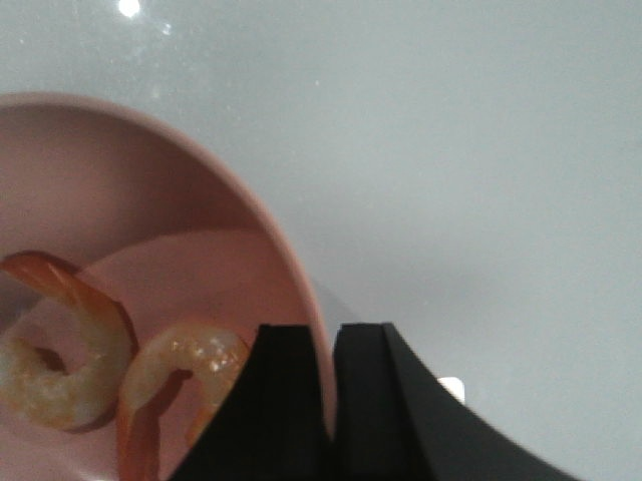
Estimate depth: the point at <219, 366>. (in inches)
5.7
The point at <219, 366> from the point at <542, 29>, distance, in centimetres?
15.3
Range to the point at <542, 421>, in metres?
0.163
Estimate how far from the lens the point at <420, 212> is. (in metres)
0.166
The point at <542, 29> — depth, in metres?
0.169
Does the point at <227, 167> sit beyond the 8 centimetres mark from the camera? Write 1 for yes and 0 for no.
1
